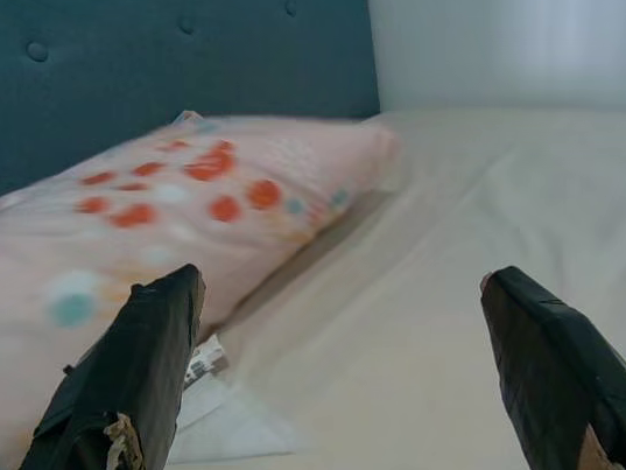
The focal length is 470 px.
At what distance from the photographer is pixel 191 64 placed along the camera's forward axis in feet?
2.320

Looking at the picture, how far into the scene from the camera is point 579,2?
76.3 centimetres

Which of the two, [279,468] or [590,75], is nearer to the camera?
[279,468]

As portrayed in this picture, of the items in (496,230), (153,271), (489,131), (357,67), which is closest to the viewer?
(153,271)

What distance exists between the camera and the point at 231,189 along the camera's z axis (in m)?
0.411

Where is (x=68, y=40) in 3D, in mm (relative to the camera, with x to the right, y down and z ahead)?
(-309, -246, 581)

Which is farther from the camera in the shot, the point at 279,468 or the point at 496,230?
the point at 496,230

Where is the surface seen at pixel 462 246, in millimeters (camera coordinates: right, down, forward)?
(146, 11, 470)

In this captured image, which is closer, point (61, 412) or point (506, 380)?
point (61, 412)

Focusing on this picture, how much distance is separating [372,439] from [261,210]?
21.2 centimetres

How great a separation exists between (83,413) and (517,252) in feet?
1.443

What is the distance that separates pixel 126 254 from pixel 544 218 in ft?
1.312

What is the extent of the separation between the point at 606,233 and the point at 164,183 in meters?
0.400

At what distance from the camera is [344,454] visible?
285 mm

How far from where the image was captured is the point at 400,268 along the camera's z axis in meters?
0.457

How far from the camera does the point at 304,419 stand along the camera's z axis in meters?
0.315

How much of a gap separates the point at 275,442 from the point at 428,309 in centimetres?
16.5

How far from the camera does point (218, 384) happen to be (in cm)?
35.6

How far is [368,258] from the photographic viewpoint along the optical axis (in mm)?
485

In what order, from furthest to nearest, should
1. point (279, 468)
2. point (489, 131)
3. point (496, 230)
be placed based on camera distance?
point (489, 131) > point (496, 230) > point (279, 468)

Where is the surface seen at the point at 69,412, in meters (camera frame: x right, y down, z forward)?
(-0.033, 0.024, 0.063)

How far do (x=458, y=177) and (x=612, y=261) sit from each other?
24.6cm

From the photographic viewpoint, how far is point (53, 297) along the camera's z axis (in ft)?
1.022
